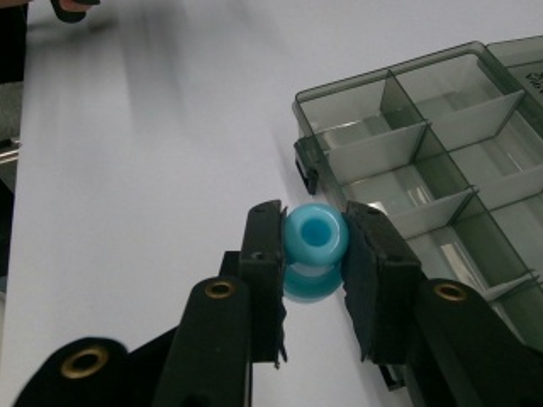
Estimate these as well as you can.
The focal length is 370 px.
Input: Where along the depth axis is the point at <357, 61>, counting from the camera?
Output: 0.297 m.
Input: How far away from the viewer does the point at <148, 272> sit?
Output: 0.224 m.
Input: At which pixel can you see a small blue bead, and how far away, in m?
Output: <316, 234>, 0.085 m
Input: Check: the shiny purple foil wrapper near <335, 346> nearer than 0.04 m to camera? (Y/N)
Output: I can't see the shiny purple foil wrapper here.
